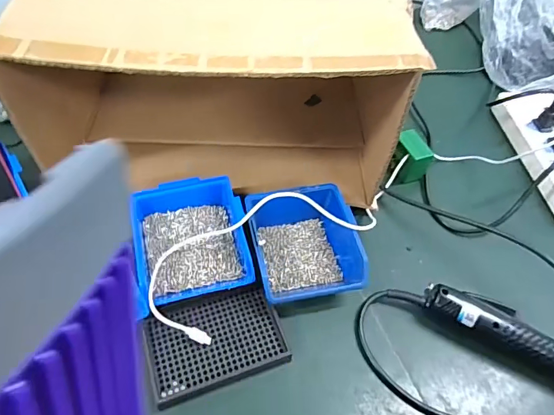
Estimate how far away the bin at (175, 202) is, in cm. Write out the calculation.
Endpoints: (179, 180), (199, 296)
Real size ≈ 13.0 cm
Apparent size = sqrt((199 - 179)^2 + (296 - 180)^2) = 118 px
Focal length ≈ 420 px
Distance = focal length * real size / apparent size = 420 * 13.0 / 118 = 46.3 cm
